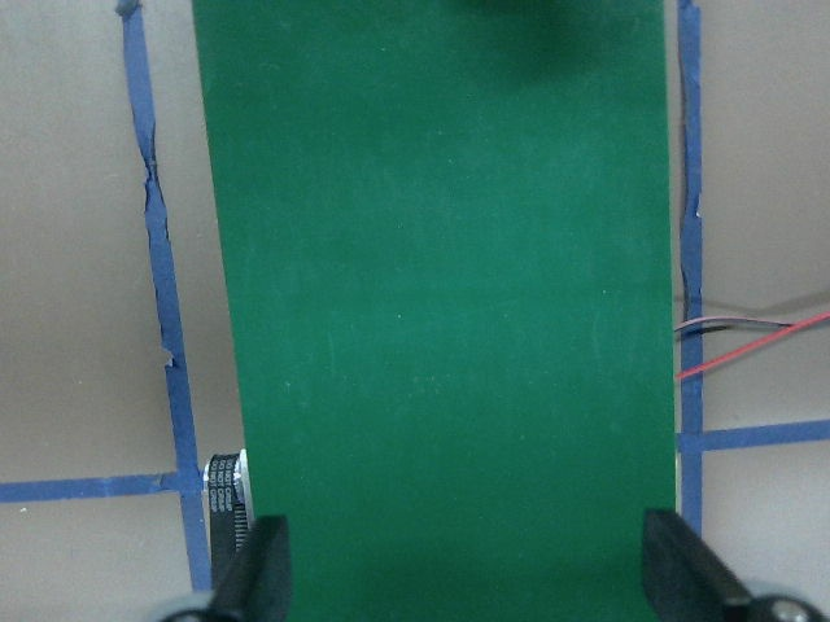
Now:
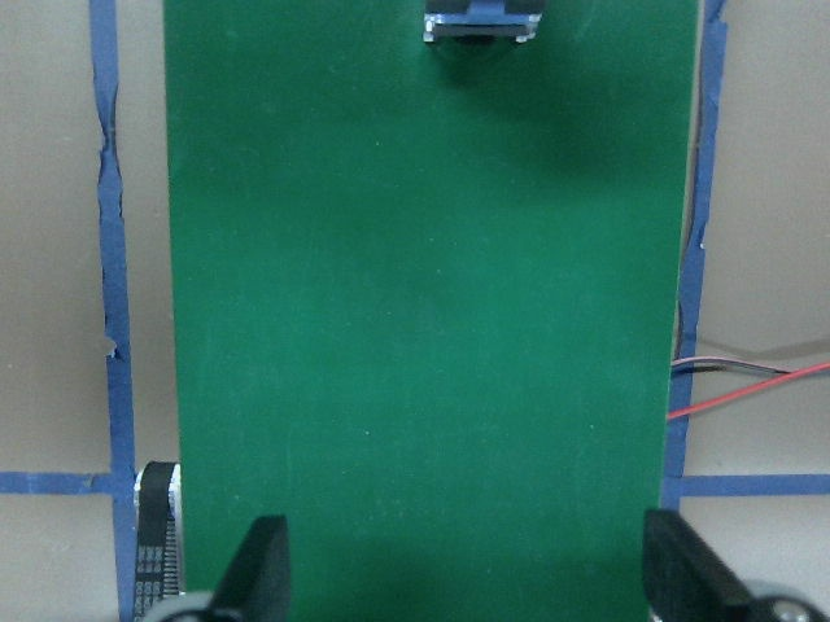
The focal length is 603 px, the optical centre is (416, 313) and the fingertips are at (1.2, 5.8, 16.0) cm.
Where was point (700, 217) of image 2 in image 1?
[694, 187]
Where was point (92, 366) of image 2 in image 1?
[153, 376]
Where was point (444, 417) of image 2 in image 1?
[467, 397]
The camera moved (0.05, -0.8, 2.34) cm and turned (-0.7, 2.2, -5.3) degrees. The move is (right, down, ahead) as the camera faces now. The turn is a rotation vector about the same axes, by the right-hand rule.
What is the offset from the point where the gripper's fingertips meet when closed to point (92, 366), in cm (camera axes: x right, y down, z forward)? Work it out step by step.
In image 1: (153, 376)
Lens distortion: small
Without the rotation = (153, 376) rotated by (0.7, -2.2, 5.3) degrees = (121, 344)
Shift in x = 121 - 92 = 29 px
Pixels from centre = 121 - 416 = -295 px
Depth = (focal length * move right - pixels from centre * move ahead) / shift = (603 * 0.05 - (-295) * 2.34) / 29 = (30.15 - (-690.3)) / 29 = 720.45 / 29 = 24.8 cm
Right of the camera = (x - centre x) * depth / focal length = (92 - 416) * 24.8 / 603 = -13.3 cm
Down from the camera = (y - centre y) * depth / focal length = (366 - 313) * 24.8 / 603 = 2.2 cm
From the fingertips = (right, down, depth) - fingertips = (-13.3, 2.2, 24.8) - (1.2, 5.8, 16.0) = (-14.5, -3.6, 8.8) cm
Between the fingers? no
